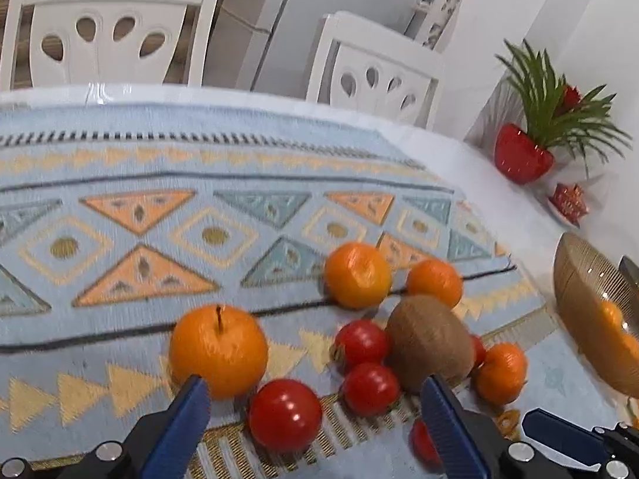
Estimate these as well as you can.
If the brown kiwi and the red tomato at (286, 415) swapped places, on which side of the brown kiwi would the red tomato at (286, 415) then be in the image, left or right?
Right
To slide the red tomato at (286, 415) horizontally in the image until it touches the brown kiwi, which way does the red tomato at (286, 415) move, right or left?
Right
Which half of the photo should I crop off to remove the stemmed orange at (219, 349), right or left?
Left
